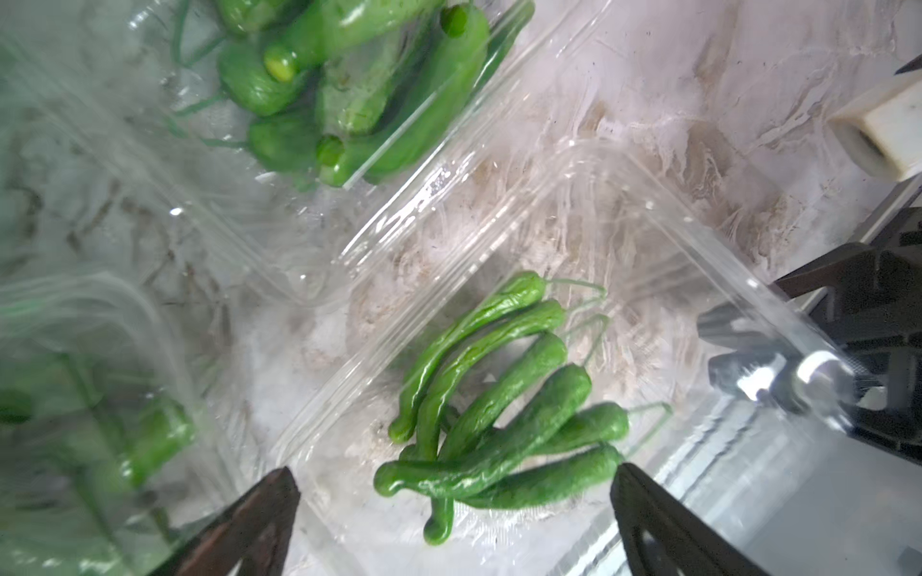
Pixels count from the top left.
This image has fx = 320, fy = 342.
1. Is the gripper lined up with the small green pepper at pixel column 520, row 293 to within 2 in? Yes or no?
Yes
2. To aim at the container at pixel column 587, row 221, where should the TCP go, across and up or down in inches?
right by 3.1; up by 1.5
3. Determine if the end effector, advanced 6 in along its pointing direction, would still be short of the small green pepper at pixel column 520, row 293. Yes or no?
No
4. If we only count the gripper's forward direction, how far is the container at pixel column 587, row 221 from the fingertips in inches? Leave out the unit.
5.1
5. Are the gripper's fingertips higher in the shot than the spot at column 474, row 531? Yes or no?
Yes
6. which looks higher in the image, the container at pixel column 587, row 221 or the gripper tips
The container at pixel column 587, row 221
